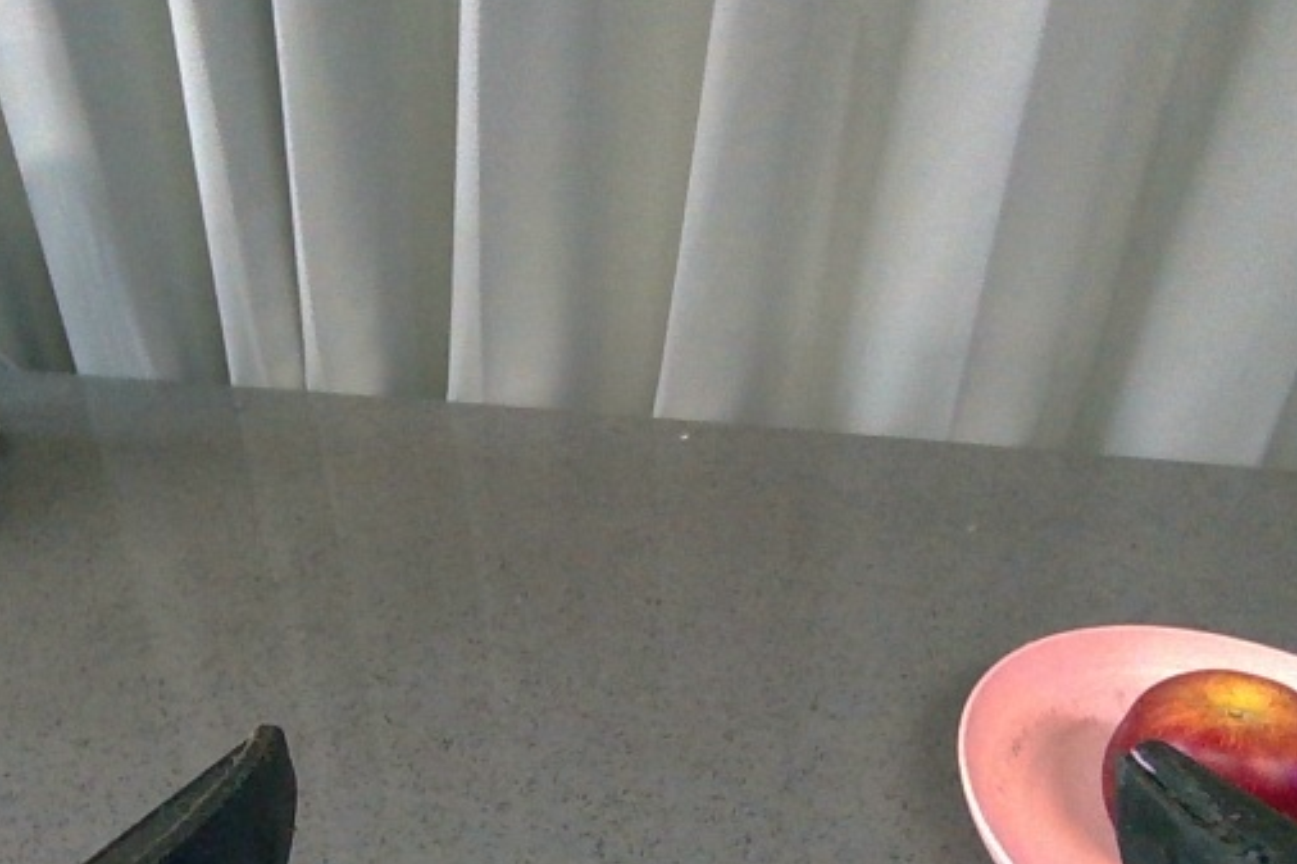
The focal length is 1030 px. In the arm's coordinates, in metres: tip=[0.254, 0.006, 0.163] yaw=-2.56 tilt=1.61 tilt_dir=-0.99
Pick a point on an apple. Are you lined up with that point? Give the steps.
Apple: pixel (1236, 742)
Spot straight below the gripper: below the picture
Offset right in the picture ~ 0.220 m
Offset up in the picture ~ 0.202 m
Picture right, in the arm's axes = (cos(yaw), sin(yaw)) = (cos(-2.56), sin(-2.56)) = (-0.836, -0.549)
Picture up, in the arm's axes = (-sin(yaw), cos(yaw)) = (0.549, -0.836)
Move = offset right * picture right + offset up * picture up = 0.220 * (-0.836, -0.549) + 0.202 * (0.549, -0.836) = (-0.073, -0.290) m
Goal = tip + move = (0.254, 0.006) + (-0.073, -0.290) = (0.181, -0.284) m
Distance to move = sqrt((-0.073)**2 + (-0.290)**2) = 0.299 m
Lined up (within 0.02 m)? 0.299 >= 0.02, so no
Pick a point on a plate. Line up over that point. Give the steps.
Plate: pixel (1041, 801)
Spot straight below the gripper: below the picture
Offset right in the picture ~ 0.181 m
Offset up in the picture ~ 0.243 m
Picture right, in the arm's axes = (cos(yaw), sin(yaw)) = (cos(-2.56), sin(-2.56)) = (-0.836, -0.549)
Picture up, in the arm's axes = (-sin(yaw), cos(yaw)) = (0.549, -0.836)
Move = offset right * picture right + offset up * picture up = 0.181 * (-0.836, -0.549) + 0.243 * (0.549, -0.836) = (-0.018, -0.303) m
Goal = tip + move = (0.254, 0.006) + (-0.018, -0.303) = (0.236, -0.297) m
Distance to move = sqrt((-0.018)**2 + (-0.303)**2) = 0.304 m
Lined up before moving (within 0.02 m)? 0.304 >= 0.02, so no
